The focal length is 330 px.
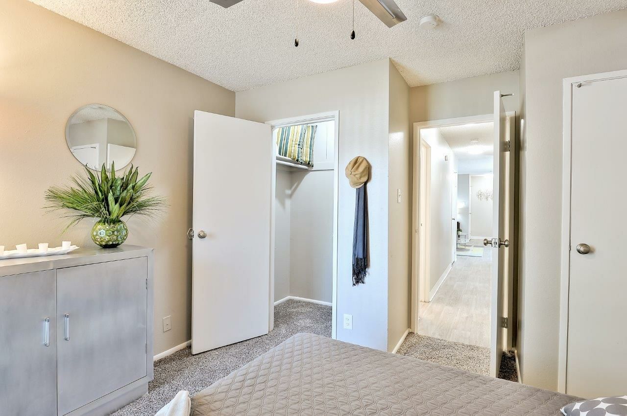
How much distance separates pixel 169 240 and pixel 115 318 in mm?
886

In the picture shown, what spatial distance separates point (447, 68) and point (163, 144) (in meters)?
2.45

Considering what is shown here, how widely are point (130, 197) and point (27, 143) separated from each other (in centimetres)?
60

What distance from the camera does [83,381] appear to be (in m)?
1.77

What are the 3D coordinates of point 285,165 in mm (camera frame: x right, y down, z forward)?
(-347, -537, 4148)

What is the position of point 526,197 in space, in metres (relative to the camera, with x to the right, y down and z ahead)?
(1.38, -0.07, 2.14)

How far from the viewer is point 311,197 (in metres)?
4.30

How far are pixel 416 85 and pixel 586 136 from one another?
1.61 meters

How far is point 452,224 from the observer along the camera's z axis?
7.05 meters

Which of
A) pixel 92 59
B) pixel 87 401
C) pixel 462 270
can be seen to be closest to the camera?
pixel 87 401

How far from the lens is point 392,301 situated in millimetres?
2738

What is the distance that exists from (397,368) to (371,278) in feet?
4.33

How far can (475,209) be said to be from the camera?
1190 centimetres

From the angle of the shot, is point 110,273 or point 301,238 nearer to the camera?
point 110,273

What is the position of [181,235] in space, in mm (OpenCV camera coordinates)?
(-1132, 234, 2850)

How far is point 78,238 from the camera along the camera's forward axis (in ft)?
7.00

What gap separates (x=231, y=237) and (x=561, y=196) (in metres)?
2.44

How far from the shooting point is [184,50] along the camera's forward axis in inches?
97.9

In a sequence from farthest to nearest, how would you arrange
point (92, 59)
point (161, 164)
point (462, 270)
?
point (462, 270) → point (161, 164) → point (92, 59)

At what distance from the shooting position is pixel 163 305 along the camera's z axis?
269 cm

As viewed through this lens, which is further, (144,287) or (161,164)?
(161,164)

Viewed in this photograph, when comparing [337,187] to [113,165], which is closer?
[113,165]

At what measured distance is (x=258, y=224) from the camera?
10.3 feet
